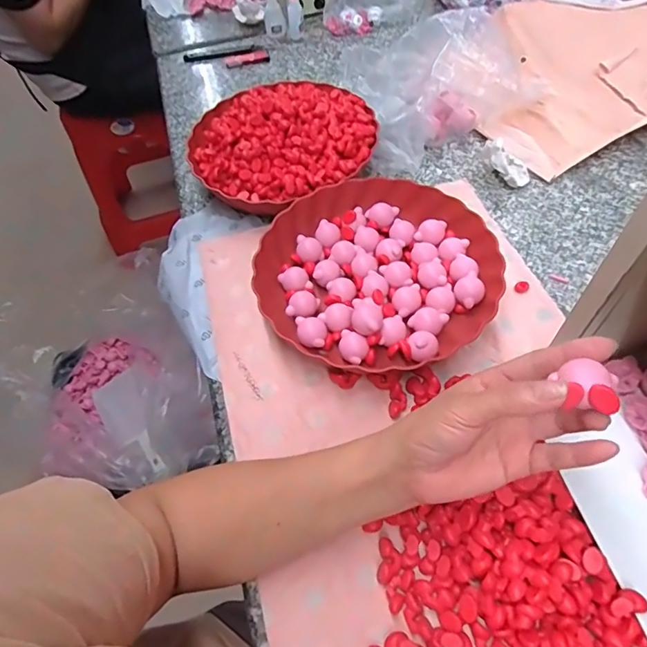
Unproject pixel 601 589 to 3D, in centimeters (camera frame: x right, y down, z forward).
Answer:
(18.9, 18.1, 31.5)

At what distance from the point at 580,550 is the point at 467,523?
0.259 feet

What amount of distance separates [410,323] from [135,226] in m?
1.267

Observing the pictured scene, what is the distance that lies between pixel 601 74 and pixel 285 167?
1.625 feet

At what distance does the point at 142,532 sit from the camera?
0.941 ft

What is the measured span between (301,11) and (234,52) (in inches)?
5.16

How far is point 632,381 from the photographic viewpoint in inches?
15.50

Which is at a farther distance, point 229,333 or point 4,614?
point 229,333

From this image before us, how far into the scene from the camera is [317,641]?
33.7 cm

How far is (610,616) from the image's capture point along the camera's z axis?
31.3cm

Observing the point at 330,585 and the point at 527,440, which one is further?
the point at 330,585

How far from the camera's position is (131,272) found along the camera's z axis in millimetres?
1253

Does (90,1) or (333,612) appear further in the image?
(90,1)

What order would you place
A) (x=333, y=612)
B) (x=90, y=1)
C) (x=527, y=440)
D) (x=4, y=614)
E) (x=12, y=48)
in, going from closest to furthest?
(x=4, y=614)
(x=527, y=440)
(x=333, y=612)
(x=90, y=1)
(x=12, y=48)

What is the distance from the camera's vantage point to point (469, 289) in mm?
455

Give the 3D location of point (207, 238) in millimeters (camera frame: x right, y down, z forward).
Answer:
(-142, -103, 562)

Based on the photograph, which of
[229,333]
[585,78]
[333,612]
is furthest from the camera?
[585,78]

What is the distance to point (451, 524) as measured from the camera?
0.353 metres

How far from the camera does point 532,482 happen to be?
0.357 metres

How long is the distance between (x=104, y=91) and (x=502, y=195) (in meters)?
0.988

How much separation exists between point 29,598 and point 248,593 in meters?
0.206

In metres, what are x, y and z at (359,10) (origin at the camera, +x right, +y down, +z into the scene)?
(0.064, -0.549, 0.812)

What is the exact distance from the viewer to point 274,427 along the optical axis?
429mm
